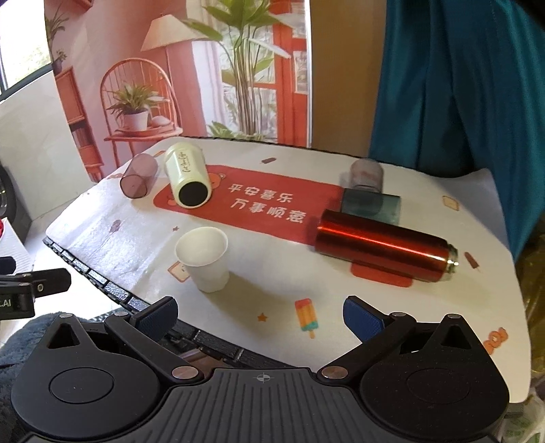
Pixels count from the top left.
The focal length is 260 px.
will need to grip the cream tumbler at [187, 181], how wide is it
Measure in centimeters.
About 7.3 cm
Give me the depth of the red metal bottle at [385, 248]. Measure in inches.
About 11.8 in
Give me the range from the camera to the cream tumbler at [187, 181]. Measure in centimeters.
About 41.2 cm
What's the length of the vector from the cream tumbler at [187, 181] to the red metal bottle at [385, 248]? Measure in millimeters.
About 326 mm
